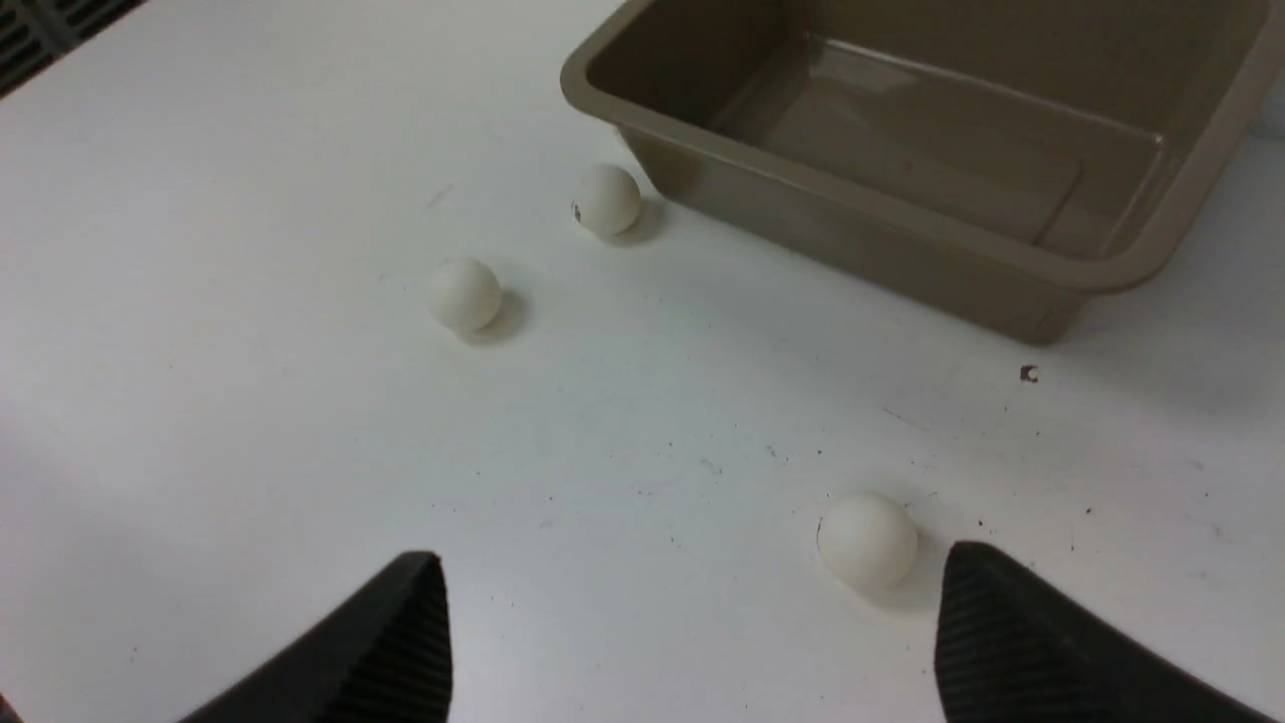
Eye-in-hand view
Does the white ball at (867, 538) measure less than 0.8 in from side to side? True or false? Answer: False.
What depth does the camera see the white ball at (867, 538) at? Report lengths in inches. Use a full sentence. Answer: Measured from the camera, the white ball at (867, 538) is 14.2 in away.
